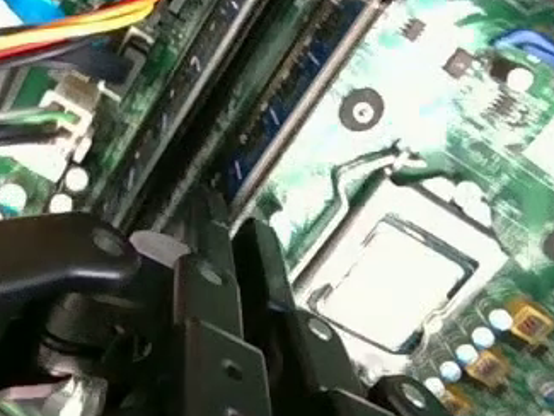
What's the range from the camera to pixel (549, 205)? Answer in a sentence. -> Its depth is about 20.6 cm.
What's the range from the camera to pixel (415, 152)? Answer in a sentence. -> Its depth is about 19.4 cm.
What's the range from the camera to pixel (188, 365)? Answer in a sentence. -> Its depth is about 8.9 cm.
What's the range from the camera to pixel (404, 98)? Answer in a sentence. -> Its depth is about 18.7 cm.
What's the range from the camera to pixel (239, 270)? Answer in a sentence. -> Its depth is about 15.4 cm.
What's the range from the camera to pixel (5, 135)? Answer in a sentence. -> Its depth is about 13.8 cm.
Depth estimate for pixel (534, 263), please. Tell me briefly. -> Somewhere near 21.3 cm.
